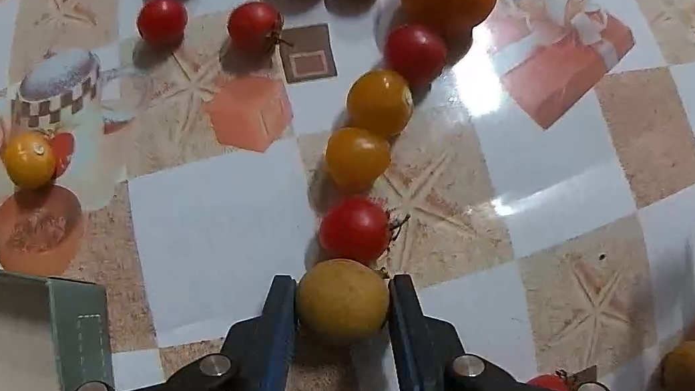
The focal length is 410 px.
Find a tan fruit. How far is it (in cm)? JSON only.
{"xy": [344, 299], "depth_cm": 10.7}
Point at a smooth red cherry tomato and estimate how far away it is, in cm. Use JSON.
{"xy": [162, 19], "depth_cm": 14.0}
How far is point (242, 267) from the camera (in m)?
0.14
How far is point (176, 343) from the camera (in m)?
0.13
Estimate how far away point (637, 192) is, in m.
0.15
